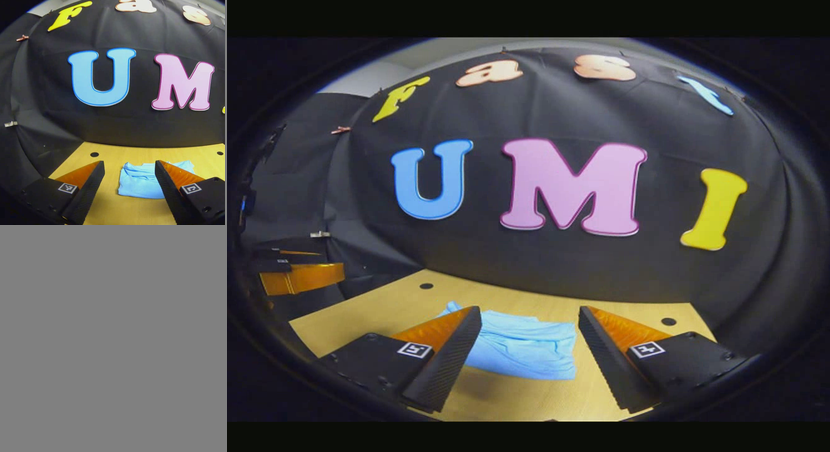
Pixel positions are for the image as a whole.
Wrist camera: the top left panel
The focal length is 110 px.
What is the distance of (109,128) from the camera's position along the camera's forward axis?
0.637 metres

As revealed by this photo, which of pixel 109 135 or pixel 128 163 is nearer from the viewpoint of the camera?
pixel 128 163

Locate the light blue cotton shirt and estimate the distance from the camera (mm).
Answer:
[139, 181], 384 mm

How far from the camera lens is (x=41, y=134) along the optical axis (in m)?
0.649

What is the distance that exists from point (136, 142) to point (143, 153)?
3.51 inches

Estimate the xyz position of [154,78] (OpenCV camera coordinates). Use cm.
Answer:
(18.8, -18.0, 46.0)

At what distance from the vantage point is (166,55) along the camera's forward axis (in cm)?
40.3

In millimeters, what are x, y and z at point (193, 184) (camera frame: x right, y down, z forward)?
(63, 70, 54)

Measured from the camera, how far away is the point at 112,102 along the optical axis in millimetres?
539

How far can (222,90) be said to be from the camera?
0.374 metres

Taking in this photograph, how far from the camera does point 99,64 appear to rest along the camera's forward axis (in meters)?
0.486

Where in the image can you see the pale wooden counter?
(117, 214)

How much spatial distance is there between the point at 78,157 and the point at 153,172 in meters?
0.429

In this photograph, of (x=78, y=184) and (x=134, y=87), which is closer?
(x=78, y=184)

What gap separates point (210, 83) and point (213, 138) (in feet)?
1.503

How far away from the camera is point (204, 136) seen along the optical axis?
524 mm

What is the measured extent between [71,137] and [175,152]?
707 millimetres

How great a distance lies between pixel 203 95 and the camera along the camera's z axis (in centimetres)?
42.4

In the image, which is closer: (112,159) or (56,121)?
(112,159)
